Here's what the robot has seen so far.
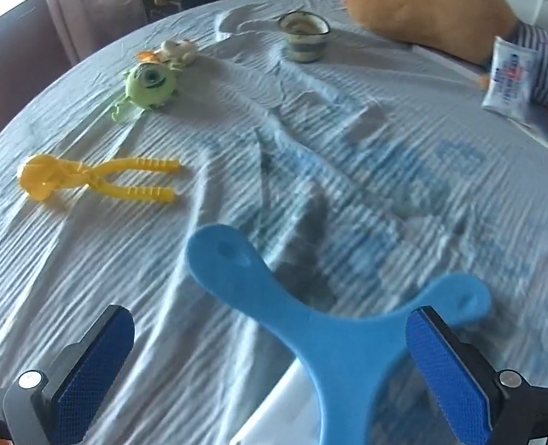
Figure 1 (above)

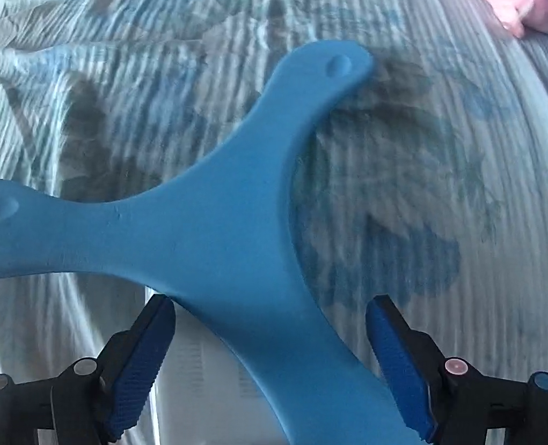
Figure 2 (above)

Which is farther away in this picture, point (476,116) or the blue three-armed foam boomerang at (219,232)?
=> point (476,116)
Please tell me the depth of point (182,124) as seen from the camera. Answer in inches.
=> 6.8 in
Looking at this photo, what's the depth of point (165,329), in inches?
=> 4.0 in
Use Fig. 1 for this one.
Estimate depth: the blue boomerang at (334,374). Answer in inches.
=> 7.9 in
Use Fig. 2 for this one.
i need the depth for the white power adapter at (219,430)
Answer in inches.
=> 4.1 in
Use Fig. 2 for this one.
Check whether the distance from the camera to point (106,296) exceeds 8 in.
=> no
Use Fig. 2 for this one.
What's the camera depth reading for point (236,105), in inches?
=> 6.9 in
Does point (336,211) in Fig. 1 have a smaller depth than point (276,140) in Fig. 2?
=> no
